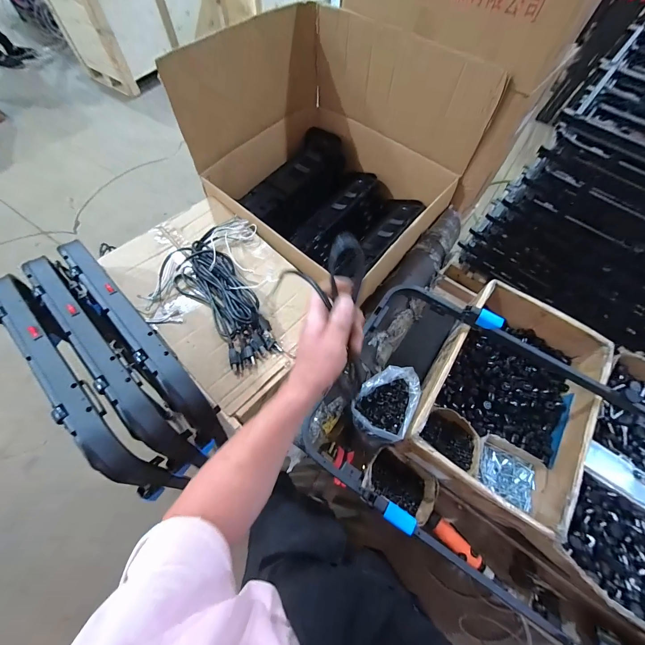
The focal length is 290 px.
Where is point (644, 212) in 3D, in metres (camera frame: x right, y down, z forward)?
(1.218, -0.415, 1.110)

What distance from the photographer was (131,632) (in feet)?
0.652

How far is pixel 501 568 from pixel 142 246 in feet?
3.965

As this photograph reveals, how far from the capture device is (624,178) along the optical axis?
3.523 feet

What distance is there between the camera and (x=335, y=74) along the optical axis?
0.894 metres

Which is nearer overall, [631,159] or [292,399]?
[292,399]

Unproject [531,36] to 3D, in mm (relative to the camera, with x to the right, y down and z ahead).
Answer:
(429, -587, 602)

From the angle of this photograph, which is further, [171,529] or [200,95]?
[200,95]

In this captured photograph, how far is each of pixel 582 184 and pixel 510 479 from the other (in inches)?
47.06

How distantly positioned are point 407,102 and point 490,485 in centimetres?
105.3

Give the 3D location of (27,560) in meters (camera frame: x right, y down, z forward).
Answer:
(-1.280, 1.034, 1.272)

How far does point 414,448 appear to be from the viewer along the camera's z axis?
0.664 m

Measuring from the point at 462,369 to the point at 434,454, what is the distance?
0.303m

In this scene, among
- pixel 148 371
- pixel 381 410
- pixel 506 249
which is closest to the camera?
pixel 148 371

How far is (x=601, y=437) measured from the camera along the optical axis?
0.806 metres

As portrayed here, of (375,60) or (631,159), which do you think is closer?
(375,60)

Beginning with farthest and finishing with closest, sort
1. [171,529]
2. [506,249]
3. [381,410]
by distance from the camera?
1. [506,249]
2. [381,410]
3. [171,529]

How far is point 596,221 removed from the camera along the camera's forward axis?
125.4 cm

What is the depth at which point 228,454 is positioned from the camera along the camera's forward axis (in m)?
0.391

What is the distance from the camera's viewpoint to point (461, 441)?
765 millimetres

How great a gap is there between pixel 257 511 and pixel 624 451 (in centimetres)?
98.7

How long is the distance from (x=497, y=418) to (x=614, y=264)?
1.124 metres

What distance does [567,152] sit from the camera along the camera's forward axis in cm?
113.6
